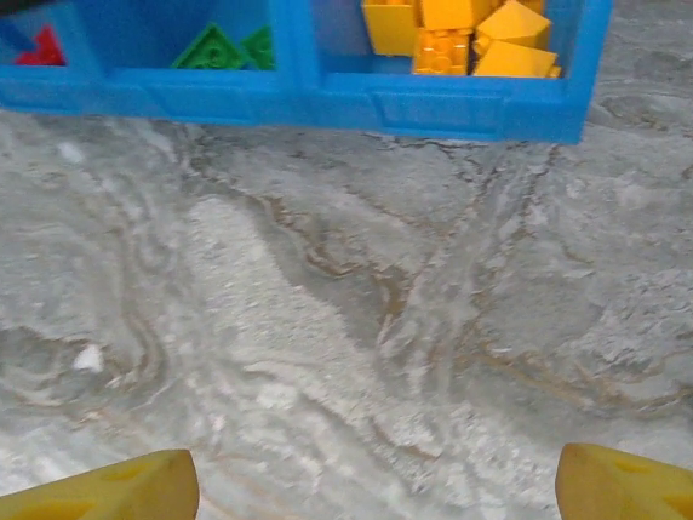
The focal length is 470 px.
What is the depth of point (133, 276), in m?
0.32
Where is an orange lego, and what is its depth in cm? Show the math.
Location: (393, 21)
Endpoints: (367, 28), (418, 28)
Apparent span = 418 - 367 = 51 px
Physical span ~ 3.3 cm
Depth = focal length * physical span / apparent span = 470 * 3.3 / 51 = 30.4 cm
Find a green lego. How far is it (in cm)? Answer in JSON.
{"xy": [213, 51], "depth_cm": 33.0}
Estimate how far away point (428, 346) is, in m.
0.26
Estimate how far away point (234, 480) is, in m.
0.25
